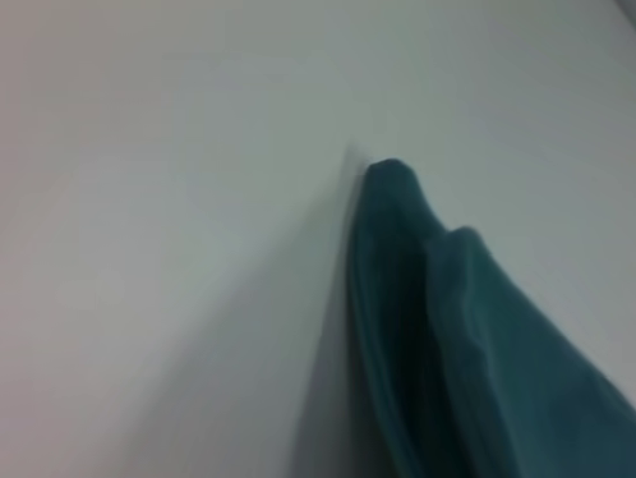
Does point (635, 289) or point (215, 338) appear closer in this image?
point (215, 338)

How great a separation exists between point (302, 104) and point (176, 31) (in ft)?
0.192

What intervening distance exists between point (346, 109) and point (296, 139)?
0.047 meters

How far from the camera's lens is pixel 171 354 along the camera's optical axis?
0.201m

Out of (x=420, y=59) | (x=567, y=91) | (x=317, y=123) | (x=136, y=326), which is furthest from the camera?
(x=567, y=91)

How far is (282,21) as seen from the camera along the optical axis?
320mm

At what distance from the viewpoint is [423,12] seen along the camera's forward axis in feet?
1.443

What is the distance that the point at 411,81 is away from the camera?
1.269 ft

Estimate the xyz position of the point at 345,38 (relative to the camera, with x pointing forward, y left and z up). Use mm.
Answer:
(355, -12, 91)

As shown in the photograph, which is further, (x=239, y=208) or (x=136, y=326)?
(x=239, y=208)

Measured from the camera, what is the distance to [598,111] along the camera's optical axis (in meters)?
0.616

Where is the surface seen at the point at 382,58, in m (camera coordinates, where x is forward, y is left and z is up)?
(0.374, -0.031, 0.087)

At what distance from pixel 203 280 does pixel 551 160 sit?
12.62 inches

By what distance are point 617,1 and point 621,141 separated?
331 mm

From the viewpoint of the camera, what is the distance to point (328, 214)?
282mm

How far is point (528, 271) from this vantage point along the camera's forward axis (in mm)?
383

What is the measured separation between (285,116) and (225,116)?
0.033 m

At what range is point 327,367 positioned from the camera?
0.800ft

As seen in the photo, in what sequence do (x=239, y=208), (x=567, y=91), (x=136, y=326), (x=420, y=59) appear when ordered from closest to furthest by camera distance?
(x=136, y=326), (x=239, y=208), (x=420, y=59), (x=567, y=91)

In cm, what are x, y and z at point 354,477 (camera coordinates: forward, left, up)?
(23.0, -1.1, -7.0)

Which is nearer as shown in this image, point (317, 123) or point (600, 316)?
point (317, 123)

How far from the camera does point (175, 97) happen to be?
0.249 metres

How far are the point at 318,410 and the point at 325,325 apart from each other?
3.1cm
